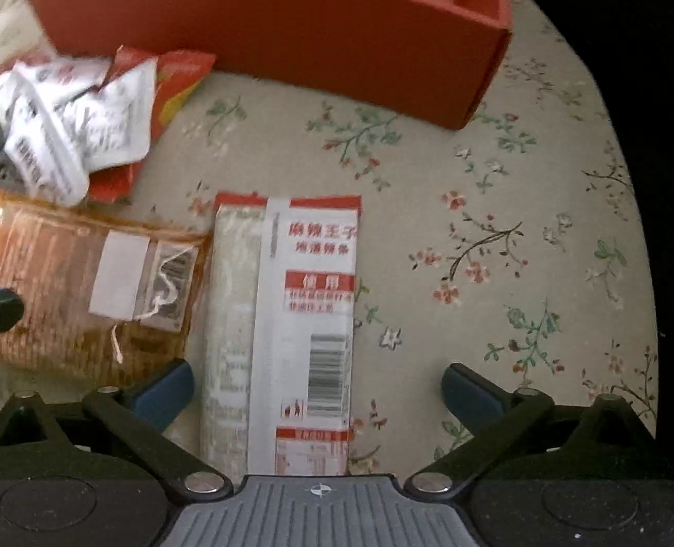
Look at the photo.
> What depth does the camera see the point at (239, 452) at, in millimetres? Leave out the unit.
136
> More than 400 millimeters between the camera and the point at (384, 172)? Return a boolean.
False
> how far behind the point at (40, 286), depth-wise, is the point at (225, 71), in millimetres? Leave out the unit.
68
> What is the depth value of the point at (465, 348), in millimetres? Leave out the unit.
155
